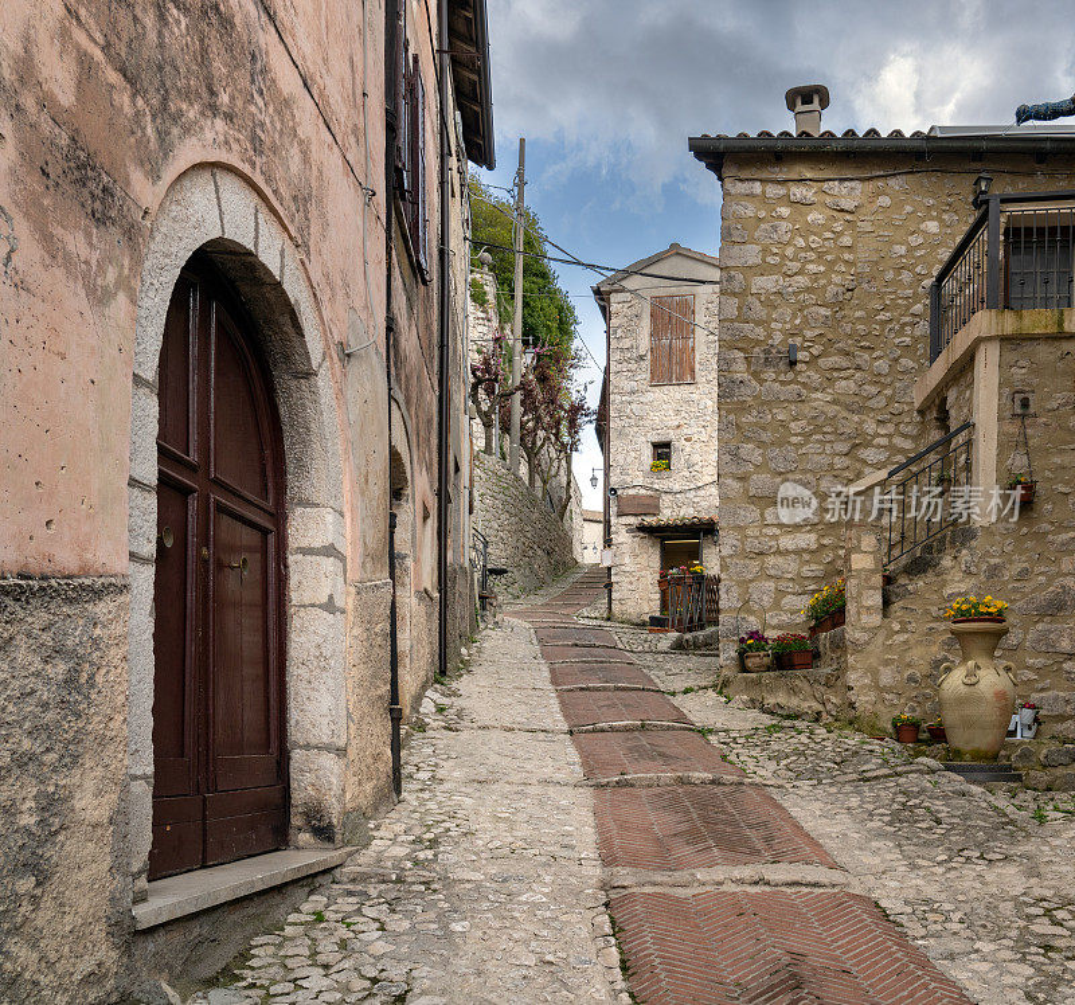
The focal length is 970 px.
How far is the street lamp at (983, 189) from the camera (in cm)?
976.6
